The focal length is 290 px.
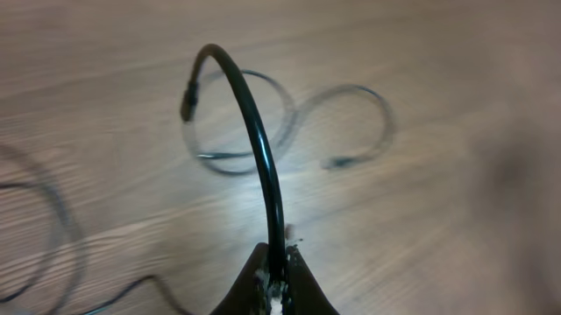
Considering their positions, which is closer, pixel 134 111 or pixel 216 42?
pixel 134 111

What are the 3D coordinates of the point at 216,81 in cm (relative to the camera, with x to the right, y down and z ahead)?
(-9.9, -11.5, 42.7)

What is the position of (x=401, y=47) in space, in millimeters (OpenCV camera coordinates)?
(215, -199, 509)

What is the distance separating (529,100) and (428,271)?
1.306ft

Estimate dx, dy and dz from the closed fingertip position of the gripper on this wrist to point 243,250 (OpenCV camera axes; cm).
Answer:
(-5.1, 9.1, 28.8)

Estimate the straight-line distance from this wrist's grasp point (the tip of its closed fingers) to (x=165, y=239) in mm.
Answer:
318

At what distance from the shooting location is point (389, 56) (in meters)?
0.500

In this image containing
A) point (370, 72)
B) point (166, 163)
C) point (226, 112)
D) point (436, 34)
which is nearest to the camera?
point (166, 163)

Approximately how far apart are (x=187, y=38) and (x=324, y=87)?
8.93 inches

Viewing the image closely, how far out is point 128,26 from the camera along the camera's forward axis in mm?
420

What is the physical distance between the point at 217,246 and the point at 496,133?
517 millimetres

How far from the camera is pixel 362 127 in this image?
1.505 feet

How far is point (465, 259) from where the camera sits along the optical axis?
0.445 m

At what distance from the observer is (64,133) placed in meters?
0.371

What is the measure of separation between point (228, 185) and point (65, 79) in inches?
10.50

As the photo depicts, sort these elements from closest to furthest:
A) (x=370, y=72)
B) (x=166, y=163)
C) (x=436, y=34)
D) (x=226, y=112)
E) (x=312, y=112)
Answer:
(x=166, y=163), (x=226, y=112), (x=312, y=112), (x=370, y=72), (x=436, y=34)

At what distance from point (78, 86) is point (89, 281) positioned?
257mm

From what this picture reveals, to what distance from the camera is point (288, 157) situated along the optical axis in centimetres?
42.3

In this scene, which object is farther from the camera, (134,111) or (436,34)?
(436,34)

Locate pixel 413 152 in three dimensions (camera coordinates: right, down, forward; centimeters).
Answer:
(21.6, -0.9, 46.7)

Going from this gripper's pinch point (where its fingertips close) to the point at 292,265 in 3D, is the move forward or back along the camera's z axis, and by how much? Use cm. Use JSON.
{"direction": "back", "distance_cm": 2.0}

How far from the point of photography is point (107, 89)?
0.394m

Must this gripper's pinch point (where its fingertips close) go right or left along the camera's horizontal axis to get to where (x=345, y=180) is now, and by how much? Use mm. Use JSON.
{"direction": "right", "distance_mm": 98}

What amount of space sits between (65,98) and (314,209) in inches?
14.76

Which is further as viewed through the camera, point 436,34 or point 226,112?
point 436,34

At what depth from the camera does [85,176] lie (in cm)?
36.5

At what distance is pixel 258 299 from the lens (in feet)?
0.201
